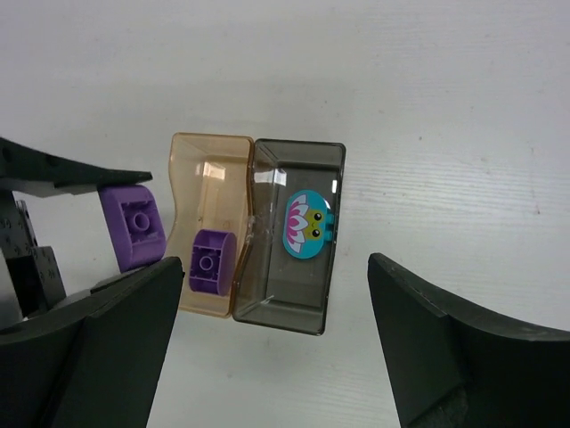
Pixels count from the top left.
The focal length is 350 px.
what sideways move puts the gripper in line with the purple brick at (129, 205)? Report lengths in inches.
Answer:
Left by 4.1 inches.
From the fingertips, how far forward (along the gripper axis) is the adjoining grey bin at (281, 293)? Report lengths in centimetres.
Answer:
About 8.9 centimetres.
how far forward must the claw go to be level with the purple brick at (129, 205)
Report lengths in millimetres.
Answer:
About 83 millimetres.
